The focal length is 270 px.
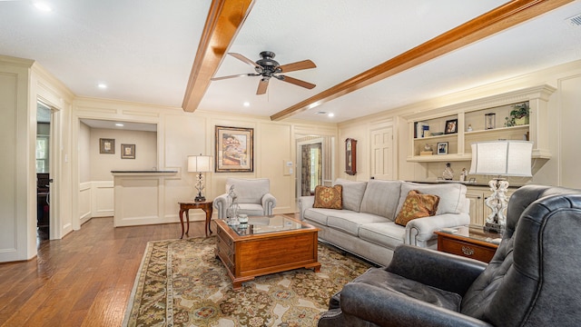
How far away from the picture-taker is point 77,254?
328 cm

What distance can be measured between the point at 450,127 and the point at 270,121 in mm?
3589

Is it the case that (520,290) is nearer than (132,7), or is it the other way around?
(520,290)

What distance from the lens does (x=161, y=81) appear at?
3715 mm

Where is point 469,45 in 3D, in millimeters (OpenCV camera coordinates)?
(1743, -1143, 2580)

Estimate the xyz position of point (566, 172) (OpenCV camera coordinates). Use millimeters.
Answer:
(3295, 103, 3174)

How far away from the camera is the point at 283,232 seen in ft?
8.70

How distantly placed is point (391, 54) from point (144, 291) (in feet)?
11.0

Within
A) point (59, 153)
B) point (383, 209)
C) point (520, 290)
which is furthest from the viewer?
point (59, 153)

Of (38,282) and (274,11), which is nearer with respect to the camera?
(274,11)

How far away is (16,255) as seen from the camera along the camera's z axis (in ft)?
9.97

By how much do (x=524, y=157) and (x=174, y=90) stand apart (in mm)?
4327

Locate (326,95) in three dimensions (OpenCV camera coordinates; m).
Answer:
(0.58, -1.09, 4.29)

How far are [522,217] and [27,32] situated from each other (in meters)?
3.74

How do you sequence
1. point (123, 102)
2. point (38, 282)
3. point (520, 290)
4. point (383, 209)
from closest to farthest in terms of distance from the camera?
point (520, 290), point (38, 282), point (383, 209), point (123, 102)

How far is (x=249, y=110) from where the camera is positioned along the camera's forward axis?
5.48m

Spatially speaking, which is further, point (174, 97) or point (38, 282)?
point (174, 97)

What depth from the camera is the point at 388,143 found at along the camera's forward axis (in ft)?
18.1

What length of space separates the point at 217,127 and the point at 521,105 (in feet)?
16.7

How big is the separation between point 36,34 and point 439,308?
3.68 meters

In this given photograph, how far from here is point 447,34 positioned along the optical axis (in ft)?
7.88

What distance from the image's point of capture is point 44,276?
262 centimetres

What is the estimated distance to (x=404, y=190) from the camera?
3.21 metres
